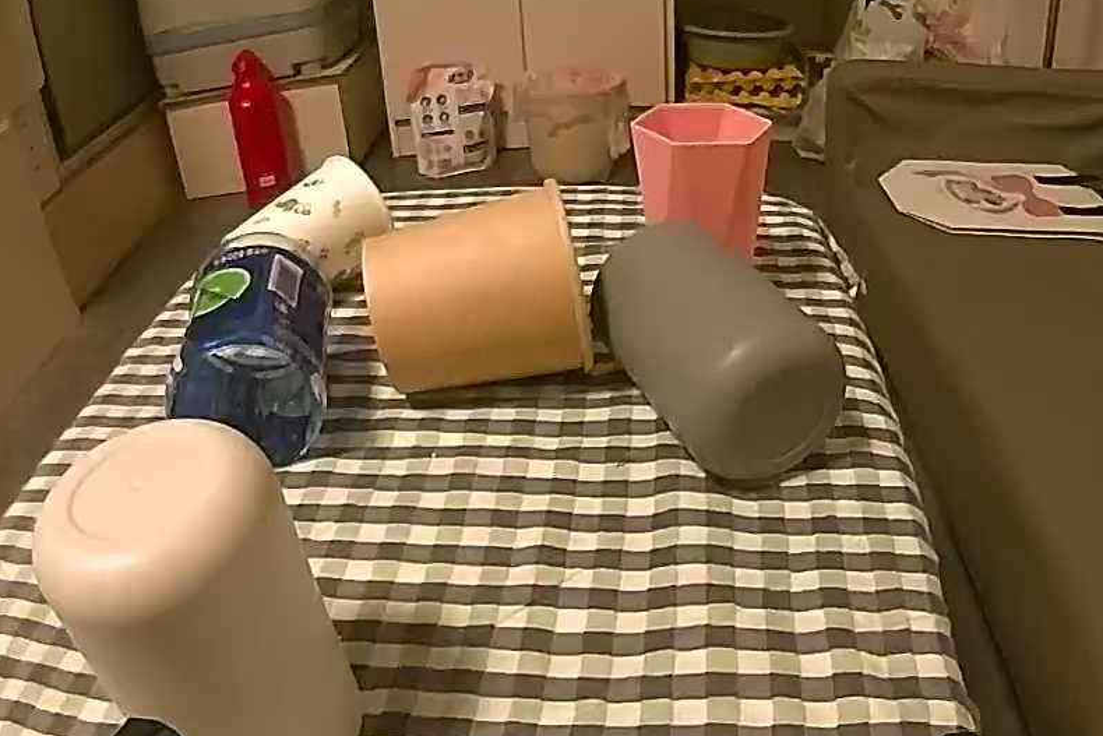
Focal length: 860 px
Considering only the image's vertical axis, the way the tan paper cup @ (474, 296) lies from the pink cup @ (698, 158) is down.
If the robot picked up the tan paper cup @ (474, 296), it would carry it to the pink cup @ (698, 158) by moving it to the right in the frame.
